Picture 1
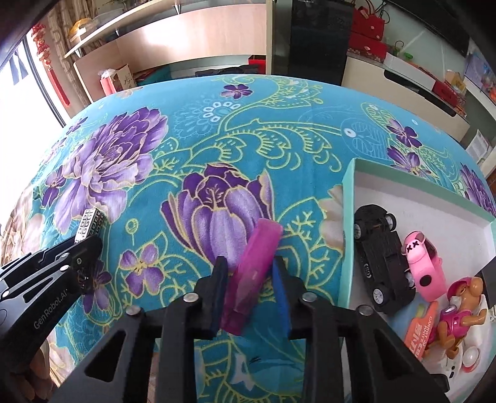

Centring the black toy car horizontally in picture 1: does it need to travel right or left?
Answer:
left
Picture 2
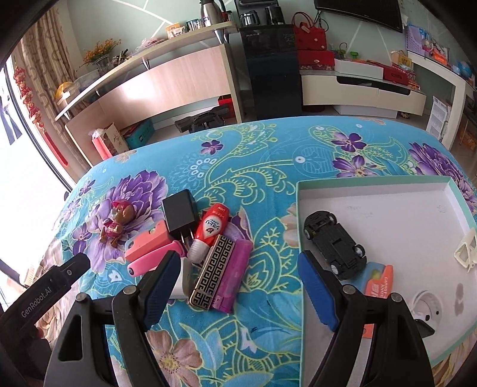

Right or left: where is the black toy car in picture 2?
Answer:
right
